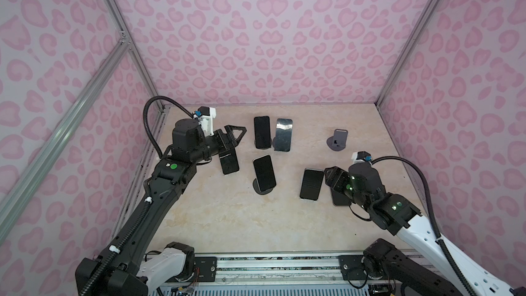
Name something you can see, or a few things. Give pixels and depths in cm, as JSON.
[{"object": "black phone on round stand", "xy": [263, 166], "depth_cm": 83.7}, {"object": "grey round phone stand", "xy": [337, 142], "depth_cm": 102.7}, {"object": "black phone", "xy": [262, 125], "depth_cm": 99.5}]
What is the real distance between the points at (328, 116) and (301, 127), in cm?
16.5
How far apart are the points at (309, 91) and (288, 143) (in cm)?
35.2
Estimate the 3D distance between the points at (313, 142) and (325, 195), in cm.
26.2
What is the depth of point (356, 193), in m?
0.630
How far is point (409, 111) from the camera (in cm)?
104.8
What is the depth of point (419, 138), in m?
0.989
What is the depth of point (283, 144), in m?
1.016
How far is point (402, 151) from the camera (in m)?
1.101
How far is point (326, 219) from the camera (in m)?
0.854
